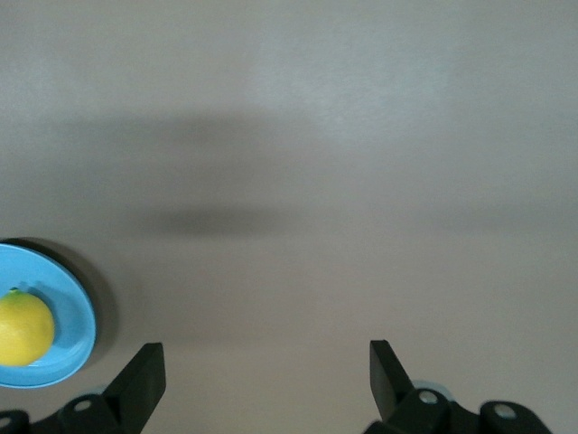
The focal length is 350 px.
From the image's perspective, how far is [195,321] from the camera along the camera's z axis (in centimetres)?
45.3

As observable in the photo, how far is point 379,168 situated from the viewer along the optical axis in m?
0.397

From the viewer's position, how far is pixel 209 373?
18.82 inches

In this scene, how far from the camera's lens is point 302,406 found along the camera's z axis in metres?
0.498

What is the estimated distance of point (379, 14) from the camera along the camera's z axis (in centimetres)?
35.1

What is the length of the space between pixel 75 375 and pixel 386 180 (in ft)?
1.600

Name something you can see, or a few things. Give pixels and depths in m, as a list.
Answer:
- lemon [22,329]: 0.387 m
- plate [78,317]: 0.433 m

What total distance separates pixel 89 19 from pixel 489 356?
63.0 cm

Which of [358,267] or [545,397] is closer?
[358,267]

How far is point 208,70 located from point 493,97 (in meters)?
0.308

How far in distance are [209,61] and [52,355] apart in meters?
0.417

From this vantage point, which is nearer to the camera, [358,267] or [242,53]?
[242,53]

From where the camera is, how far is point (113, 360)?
46.9 cm

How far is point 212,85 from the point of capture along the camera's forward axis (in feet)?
1.207

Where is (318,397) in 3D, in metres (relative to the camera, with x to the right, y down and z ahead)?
(0.039, 0.254, 0.494)

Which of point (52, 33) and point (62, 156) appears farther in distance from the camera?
point (62, 156)

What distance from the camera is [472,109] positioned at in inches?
14.96

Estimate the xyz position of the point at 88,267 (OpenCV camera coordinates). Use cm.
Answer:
(-25.0, 6.0, 42.7)
